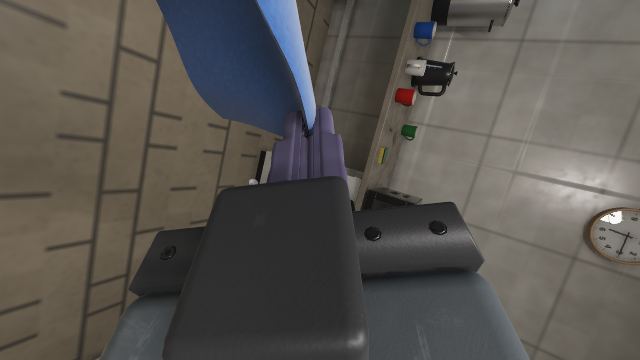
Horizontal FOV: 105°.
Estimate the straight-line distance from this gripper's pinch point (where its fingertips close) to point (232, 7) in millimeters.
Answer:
84

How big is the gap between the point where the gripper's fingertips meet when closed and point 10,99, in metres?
1.181

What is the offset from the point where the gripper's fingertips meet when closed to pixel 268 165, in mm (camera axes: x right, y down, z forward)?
(-357, -70, 1578)

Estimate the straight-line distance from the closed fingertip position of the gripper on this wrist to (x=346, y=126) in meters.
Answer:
1.979

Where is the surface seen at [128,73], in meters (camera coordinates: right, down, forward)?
(-0.795, -0.442, 1.023)

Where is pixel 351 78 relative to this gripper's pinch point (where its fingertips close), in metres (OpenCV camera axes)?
(0.267, -0.813, 1.895)

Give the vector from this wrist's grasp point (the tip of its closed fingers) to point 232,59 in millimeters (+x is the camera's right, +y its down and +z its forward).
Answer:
(-54, -50, 13)

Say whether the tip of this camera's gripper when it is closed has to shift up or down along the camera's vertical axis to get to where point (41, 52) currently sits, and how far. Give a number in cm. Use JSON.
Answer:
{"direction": "up", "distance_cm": 38.6}

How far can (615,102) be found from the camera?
4.416 ft

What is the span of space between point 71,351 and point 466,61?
2.713 meters

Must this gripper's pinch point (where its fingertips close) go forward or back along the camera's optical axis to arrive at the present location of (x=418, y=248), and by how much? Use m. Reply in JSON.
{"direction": "back", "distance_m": 0.091}

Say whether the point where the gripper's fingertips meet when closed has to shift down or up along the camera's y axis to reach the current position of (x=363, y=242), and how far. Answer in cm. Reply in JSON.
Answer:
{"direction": "down", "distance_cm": 4.9}

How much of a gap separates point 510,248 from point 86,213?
2.276 m

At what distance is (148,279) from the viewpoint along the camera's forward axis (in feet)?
0.226

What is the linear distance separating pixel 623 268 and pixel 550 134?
31.96 inches

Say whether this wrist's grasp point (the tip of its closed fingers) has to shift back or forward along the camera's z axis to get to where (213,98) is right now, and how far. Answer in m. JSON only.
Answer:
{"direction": "forward", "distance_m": 0.051}

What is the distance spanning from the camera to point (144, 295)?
2.64 inches

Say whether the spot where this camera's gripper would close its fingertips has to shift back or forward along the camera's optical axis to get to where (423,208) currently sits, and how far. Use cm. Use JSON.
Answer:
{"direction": "back", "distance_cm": 8.2}

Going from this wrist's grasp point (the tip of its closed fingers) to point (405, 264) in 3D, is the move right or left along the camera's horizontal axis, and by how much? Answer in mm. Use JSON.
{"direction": "right", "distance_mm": 27}

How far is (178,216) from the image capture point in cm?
140.6
